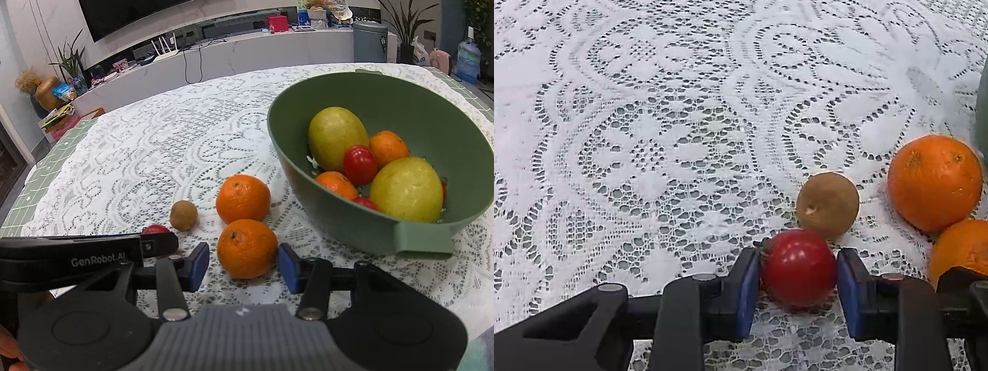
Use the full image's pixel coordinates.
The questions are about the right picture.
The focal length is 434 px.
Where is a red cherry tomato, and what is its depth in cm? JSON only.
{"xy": [799, 267], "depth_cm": 14.1}
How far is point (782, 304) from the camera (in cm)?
16.3
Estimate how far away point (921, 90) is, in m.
0.271
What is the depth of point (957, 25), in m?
0.362
